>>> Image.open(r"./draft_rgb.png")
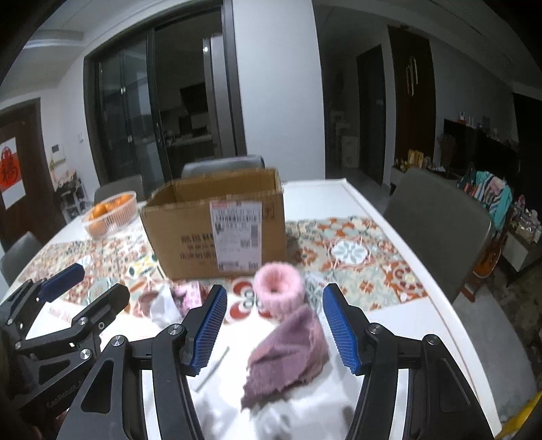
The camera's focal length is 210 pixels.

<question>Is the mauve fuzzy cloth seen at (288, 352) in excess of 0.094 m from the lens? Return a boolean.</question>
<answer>True</answer>
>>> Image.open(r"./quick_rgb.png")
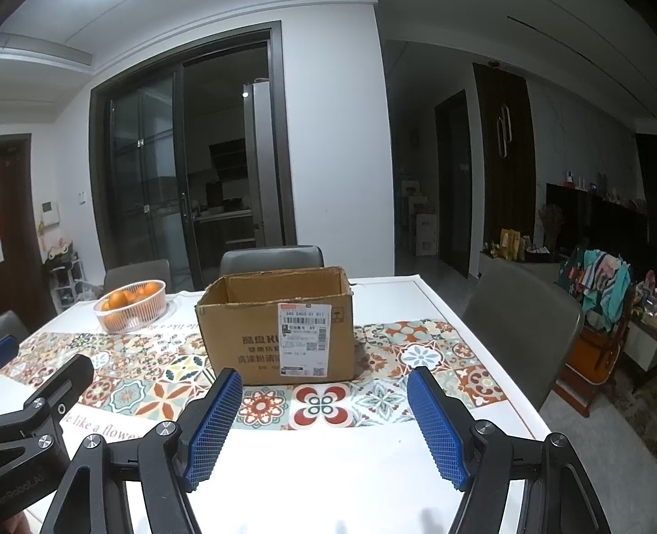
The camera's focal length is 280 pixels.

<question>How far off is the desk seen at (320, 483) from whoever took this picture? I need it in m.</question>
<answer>About 0.24 m</answer>
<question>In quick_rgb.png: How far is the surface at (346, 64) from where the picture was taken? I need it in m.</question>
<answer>About 1.35 m</answer>
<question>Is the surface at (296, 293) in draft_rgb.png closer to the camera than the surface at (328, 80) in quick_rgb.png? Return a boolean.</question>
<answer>True</answer>
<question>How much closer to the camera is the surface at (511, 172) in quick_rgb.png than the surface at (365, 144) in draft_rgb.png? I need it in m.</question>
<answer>0.79 m</answer>
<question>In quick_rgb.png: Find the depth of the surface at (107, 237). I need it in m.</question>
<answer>About 1.67 m</answer>
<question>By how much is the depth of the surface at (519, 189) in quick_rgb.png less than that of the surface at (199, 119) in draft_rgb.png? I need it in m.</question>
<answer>0.89 m</answer>
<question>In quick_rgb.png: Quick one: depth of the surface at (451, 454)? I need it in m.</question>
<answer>About 0.07 m</answer>
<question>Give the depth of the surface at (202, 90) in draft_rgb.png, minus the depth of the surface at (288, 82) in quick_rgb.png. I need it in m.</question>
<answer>1.39 m</answer>
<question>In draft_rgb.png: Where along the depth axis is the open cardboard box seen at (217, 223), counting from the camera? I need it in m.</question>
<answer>About 0.29 m</answer>
